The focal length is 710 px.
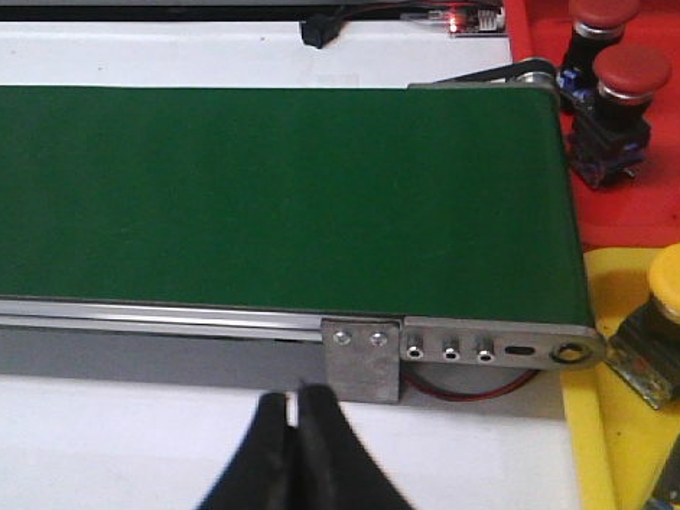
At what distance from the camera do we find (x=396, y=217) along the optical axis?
0.33 metres

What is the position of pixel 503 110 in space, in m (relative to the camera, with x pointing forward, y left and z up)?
(0.375, -0.084, 0.075)

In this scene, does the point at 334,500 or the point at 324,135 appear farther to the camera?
the point at 324,135

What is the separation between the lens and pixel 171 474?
1.094 feet

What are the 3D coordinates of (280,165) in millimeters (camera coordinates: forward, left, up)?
(358, 30, 45)

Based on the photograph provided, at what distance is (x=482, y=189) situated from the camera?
34.2 centimetres

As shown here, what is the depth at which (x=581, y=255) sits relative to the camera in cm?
31.9

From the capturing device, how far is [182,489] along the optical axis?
0.33 metres

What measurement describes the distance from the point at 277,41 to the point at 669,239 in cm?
31.5

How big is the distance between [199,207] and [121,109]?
0.305 ft

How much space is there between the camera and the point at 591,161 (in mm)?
423

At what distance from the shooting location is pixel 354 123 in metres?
0.38

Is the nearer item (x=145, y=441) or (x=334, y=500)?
(x=334, y=500)

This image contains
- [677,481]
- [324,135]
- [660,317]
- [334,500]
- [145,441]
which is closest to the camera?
[334,500]

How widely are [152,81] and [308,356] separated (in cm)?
26.6

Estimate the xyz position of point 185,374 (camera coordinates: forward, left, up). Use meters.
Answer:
(0.367, 0.081, -0.063)

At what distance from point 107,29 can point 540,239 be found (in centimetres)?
40.9

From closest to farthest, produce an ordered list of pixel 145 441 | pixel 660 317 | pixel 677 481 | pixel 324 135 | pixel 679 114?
1. pixel 677 481
2. pixel 660 317
3. pixel 145 441
4. pixel 324 135
5. pixel 679 114

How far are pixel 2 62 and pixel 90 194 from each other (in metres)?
0.27

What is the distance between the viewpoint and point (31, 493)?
32.9cm

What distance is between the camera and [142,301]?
0.31m

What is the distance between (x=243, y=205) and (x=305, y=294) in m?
0.06
